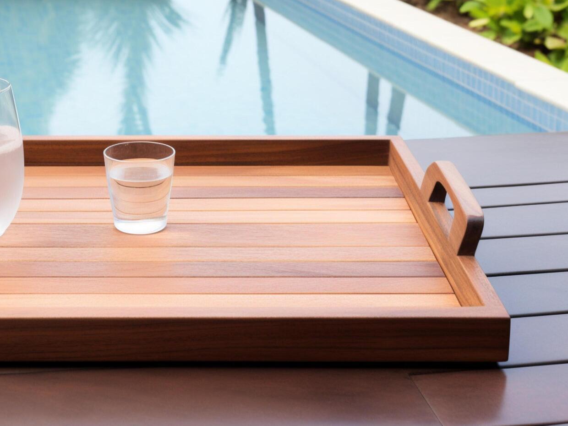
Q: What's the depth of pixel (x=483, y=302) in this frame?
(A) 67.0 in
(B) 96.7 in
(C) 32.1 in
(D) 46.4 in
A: C
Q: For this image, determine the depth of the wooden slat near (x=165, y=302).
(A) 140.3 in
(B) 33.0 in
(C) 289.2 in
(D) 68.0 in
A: B
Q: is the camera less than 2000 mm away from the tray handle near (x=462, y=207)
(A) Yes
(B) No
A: A
